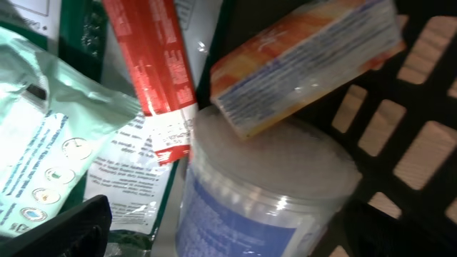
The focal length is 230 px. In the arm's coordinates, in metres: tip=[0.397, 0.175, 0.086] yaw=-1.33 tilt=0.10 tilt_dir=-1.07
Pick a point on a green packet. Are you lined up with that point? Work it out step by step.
Green packet: at (64, 114)
Where the gripper would land: (228, 210)
Offset right in the picture ≈ -0.075 m
Offset up in the picture ≈ 0.031 m
Picture right, in the arm's axes = (cos(yaw), sin(yaw)) = (cos(-1.33), sin(-1.33)) = (0.238, -0.971)
Picture up, in the arm's axes = (-sin(yaw), cos(yaw)) = (0.971, 0.238)
Move = offset right × picture right + offset up × picture up = -0.075 × (0.238, -0.971) + 0.031 × (0.971, 0.238) = (0.012, 0.080) m
Goal = tip + move = (0.397, 0.175) + (0.012, 0.080) = (0.409, 0.255) m
Distance to move = √(0.012² + 0.080²) = 0.081 m
Lined up (within 0.02 m)? 0.081 ≥ 0.02, so no
